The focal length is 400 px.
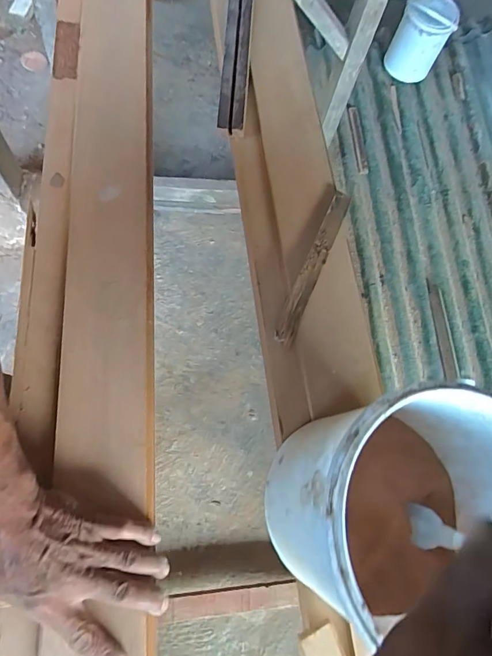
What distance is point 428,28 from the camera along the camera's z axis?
1.417 metres

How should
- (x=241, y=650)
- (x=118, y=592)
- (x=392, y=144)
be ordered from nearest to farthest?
(x=118, y=592) < (x=241, y=650) < (x=392, y=144)

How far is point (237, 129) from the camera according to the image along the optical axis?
55.2cm

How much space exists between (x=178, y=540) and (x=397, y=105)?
174.6 centimetres

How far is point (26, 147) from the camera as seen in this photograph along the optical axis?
149.0cm

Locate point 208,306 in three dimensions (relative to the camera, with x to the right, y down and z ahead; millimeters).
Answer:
(-130, -74, 1409)

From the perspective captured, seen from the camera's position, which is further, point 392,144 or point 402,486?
point 392,144

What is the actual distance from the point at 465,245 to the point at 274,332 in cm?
123.0

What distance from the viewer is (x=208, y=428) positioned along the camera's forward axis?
129.2 centimetres

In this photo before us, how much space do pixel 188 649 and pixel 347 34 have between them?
168.7 centimetres

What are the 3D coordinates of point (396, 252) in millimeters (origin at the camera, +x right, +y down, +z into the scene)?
(513, -258, 1372)

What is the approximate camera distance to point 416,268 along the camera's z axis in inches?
53.35

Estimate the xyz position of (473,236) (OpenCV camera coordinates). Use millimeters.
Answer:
(804, -322, 1421)

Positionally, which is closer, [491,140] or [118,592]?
[118,592]

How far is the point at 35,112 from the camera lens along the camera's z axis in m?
1.521

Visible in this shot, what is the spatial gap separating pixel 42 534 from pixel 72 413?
11.5 centimetres

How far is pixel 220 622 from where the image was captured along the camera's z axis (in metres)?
1.141

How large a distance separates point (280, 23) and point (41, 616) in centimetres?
74.7

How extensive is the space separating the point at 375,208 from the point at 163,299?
81.2 cm

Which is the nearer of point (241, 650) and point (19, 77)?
point (241, 650)

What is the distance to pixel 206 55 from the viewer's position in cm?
178.7

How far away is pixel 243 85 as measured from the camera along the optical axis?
0.574m

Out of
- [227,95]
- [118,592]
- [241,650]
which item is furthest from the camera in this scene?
[241,650]
